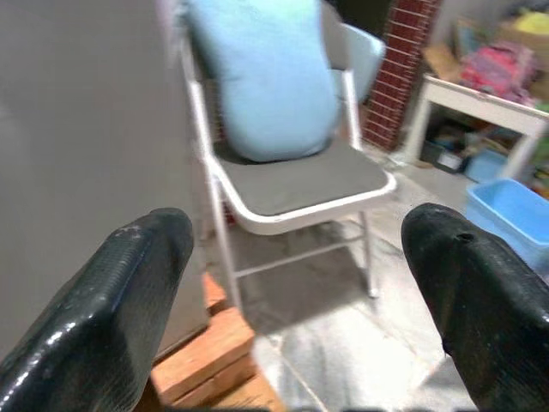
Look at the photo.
**Distance of pixel column 226, row 51 from camera < 0.3 metres?**
no

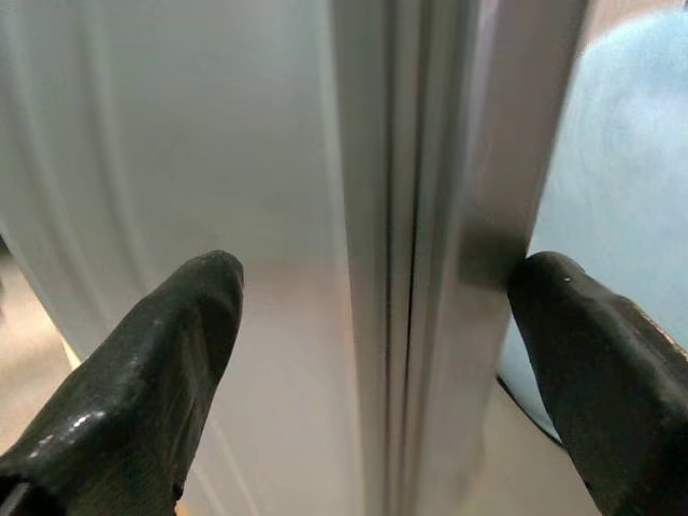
**Distance of pixel column 555, row 83 from camera < 0.05 metres?**
no

